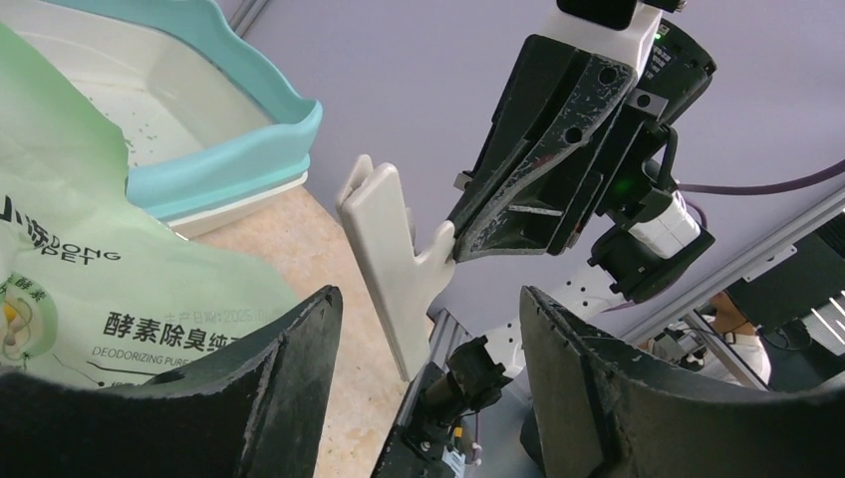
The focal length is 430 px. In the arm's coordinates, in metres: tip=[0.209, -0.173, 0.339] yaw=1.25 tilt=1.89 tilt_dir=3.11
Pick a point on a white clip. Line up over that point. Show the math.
White clip: pixel (406, 276)
Where the gripper would land: (398, 325)
Gap right in the picture ≈ -0.009 m
Gap up in the picture ≈ 0.003 m
Picture right, in the arm's axes = (cos(yaw), sin(yaw)) = (cos(1.25), sin(1.25)) = (0.315, 0.949)
Picture up, in the arm's axes = (-sin(yaw), cos(yaw)) = (-0.949, 0.315)
Move = gap right * picture right + gap up * picture up = -0.009 * (0.315, 0.949) + 0.003 * (-0.949, 0.315) = (-0.006, -0.008) m
New position = tip + move = (0.209, -0.173) + (-0.006, -0.008) = (0.203, -0.181) m
Distance to move = sqrt((-0.006)^2 + (-0.008)^2) = 0.010 m
Lined up before moving (within 0.02 m)? 0.010 < 0.02, so yes
